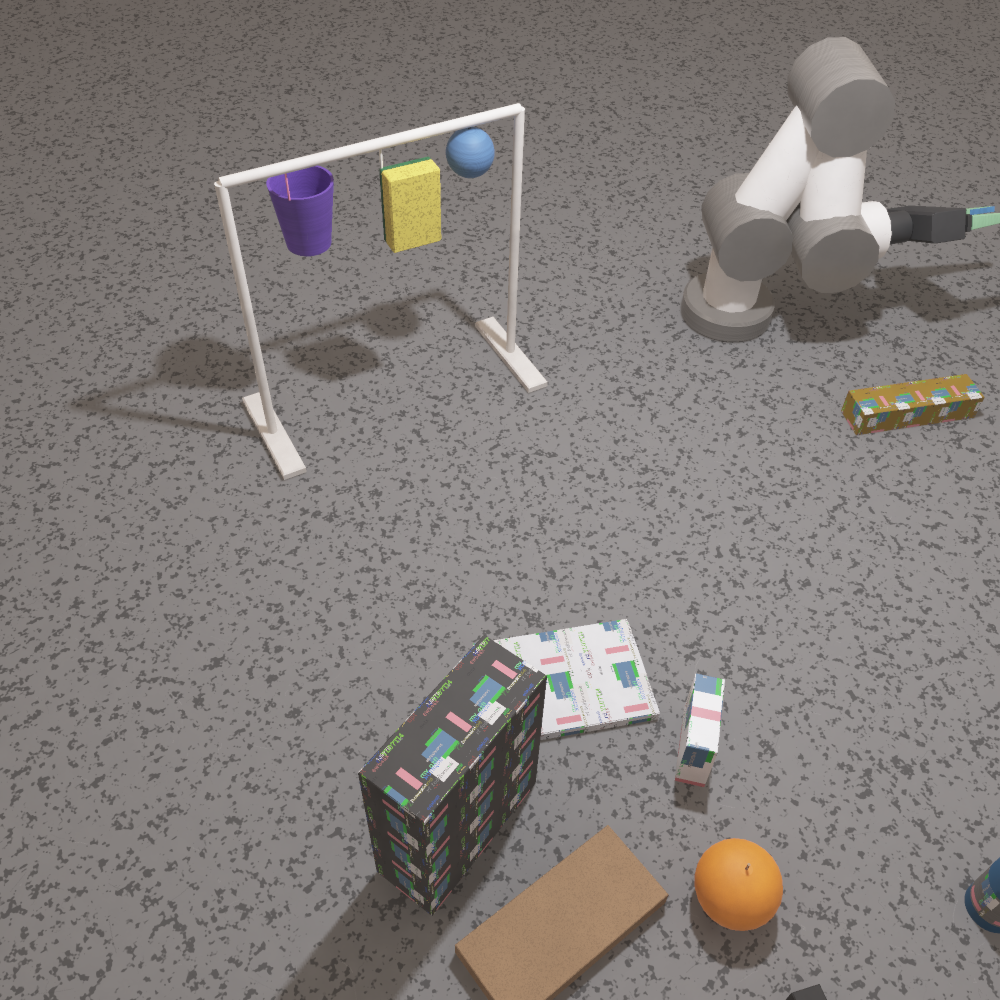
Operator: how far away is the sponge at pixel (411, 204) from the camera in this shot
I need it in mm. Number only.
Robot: 1137
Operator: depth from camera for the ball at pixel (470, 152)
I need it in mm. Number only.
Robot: 1134
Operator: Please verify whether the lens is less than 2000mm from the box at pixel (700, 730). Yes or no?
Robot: yes
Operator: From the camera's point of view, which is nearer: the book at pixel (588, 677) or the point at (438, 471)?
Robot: book at pixel (588, 677)
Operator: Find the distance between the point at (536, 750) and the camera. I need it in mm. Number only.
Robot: 946
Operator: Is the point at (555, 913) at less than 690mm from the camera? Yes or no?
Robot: no
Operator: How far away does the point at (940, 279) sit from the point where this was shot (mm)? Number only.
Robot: 1579
